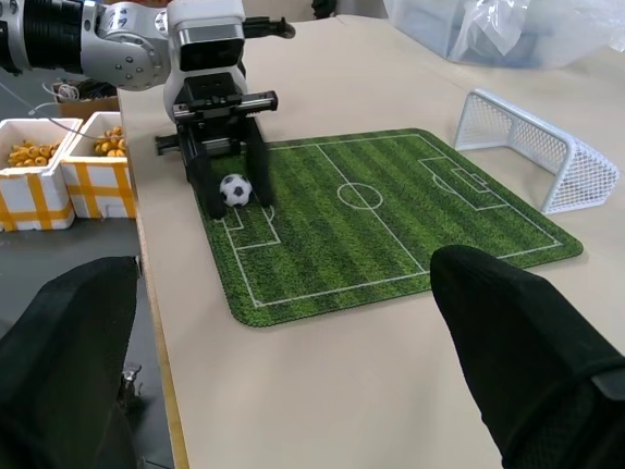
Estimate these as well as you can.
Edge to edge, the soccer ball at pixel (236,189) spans 2.1 centimetres.
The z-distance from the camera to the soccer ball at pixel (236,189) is 29.8 centimetres.
